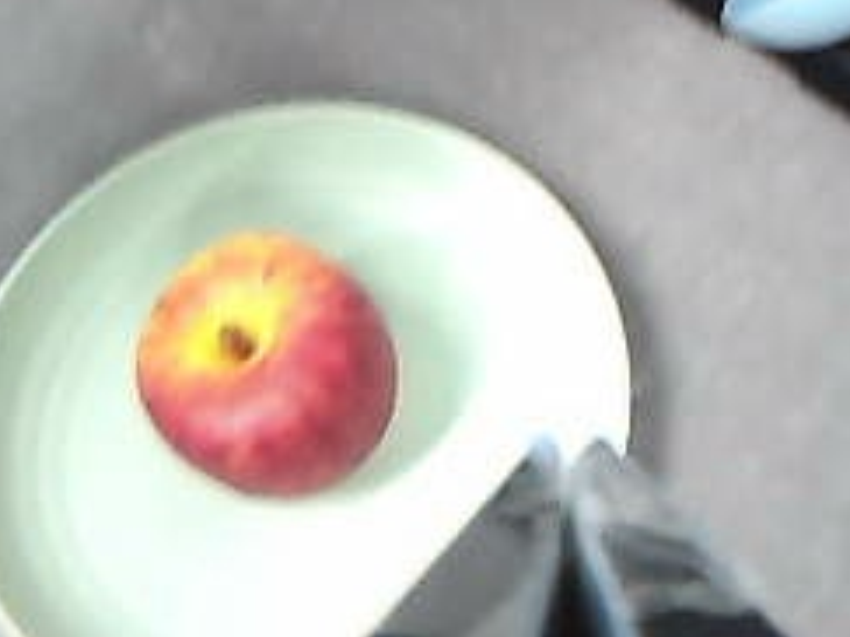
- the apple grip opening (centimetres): 7.3
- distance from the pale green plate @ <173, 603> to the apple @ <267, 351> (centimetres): 8.9
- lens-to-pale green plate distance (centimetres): 45.4
